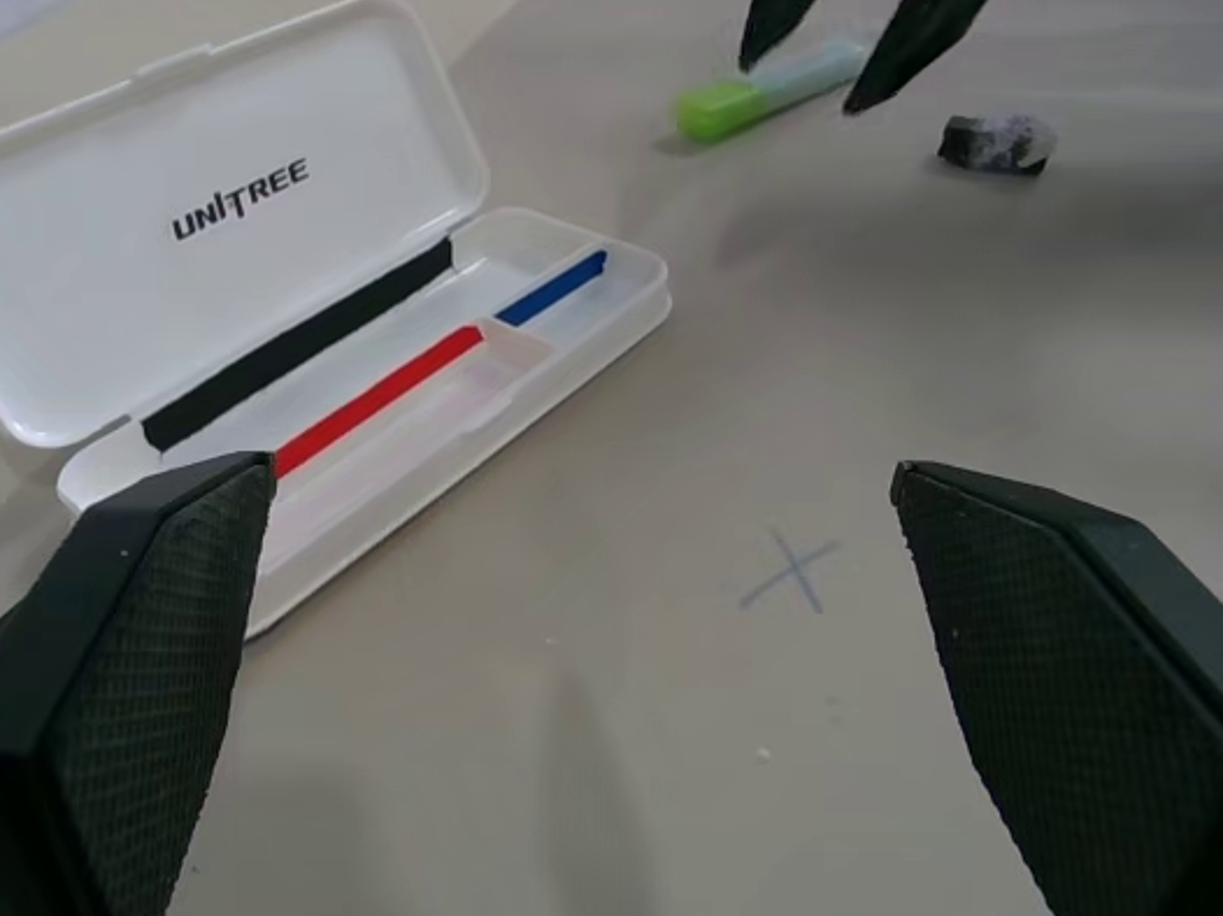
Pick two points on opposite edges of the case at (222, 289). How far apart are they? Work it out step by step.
True size: about 18.0 cm
Endpoints: (25, 442), (459, 107)
Size in the image = sqrt((459 - 25)^2 + (442 - 107)^2) = 548 px
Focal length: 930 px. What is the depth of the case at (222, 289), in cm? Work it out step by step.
Distance from the camera = focal length * true size / size in the image = 930 * 18.0 / 548 = 30.5 cm
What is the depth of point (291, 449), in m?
0.280
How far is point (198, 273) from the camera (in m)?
0.277
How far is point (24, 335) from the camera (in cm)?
24.7
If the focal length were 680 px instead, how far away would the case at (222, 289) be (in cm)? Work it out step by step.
Distance from the camera = focal length * true size / size in the image = 680 * 18.0 / 548 = 22.3 cm
